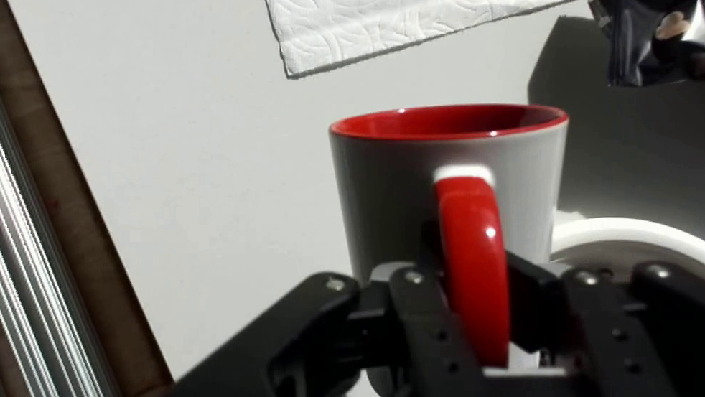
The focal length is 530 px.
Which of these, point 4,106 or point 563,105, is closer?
point 563,105

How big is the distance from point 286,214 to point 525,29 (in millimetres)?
193

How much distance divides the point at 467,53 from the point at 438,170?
0.686 ft

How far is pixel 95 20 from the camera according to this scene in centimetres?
33.2

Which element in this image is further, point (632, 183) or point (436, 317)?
point (632, 183)

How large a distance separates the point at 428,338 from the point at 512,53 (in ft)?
0.92

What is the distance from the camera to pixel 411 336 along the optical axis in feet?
0.33

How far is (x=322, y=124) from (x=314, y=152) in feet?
0.06

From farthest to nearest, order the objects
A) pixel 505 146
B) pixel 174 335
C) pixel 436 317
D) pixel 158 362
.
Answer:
1. pixel 158 362
2. pixel 174 335
3. pixel 505 146
4. pixel 436 317

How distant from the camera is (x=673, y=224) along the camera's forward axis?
0.33 meters

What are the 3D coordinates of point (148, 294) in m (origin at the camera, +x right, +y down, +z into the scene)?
(-0.125, 0.059, 0.322)

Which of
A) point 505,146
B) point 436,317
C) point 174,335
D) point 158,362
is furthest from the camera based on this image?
point 158,362

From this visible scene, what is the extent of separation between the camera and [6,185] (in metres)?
0.35

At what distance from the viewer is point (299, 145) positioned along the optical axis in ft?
1.08

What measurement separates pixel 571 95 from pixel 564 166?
4.6 centimetres

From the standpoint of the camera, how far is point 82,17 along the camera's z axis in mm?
332

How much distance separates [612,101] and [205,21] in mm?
264

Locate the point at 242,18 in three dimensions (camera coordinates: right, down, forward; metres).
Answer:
(-0.070, -0.115, 0.334)

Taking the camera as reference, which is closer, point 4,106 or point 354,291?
point 354,291

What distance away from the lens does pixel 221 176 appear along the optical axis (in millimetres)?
328

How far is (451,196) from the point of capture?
140 mm

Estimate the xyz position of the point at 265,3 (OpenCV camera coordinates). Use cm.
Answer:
(-5.5, -12.5, 33.5)

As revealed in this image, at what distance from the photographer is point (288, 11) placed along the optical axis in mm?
334
